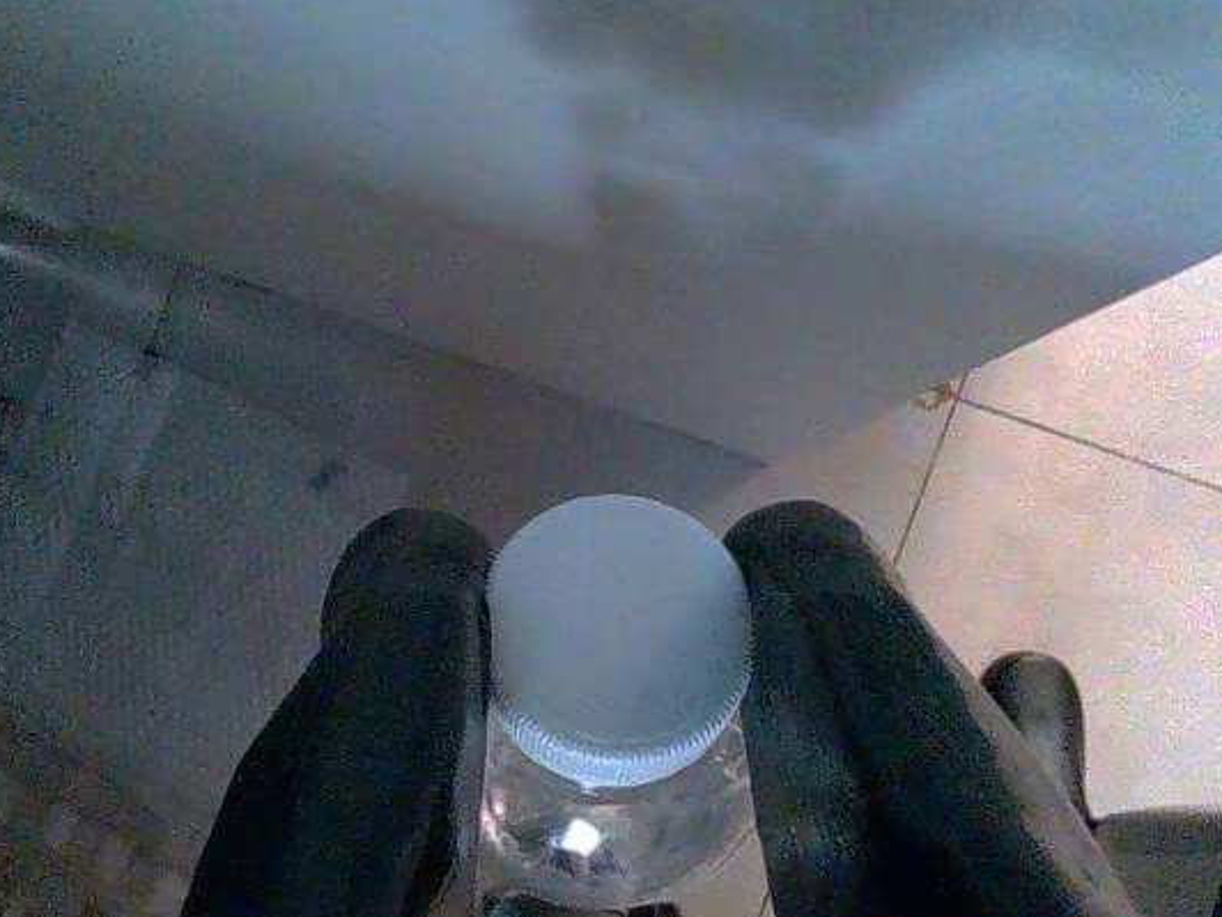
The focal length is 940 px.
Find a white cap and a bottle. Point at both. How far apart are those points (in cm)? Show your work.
White cap: pixel (619, 603), depth ≈ 9.0 cm
Bottle: pixel (628, 833), depth ≈ 10.8 cm
Difference across the image ≈ 2.9 cm
Depth difference = 10.8 - 9.0 = 1.8 cm
Total distance = √(difference across the image² + depth difference²) = √(2.9² + 1.8²) = 3.4 cm
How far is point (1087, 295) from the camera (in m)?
0.190
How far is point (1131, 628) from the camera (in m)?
0.642
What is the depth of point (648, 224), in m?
0.239
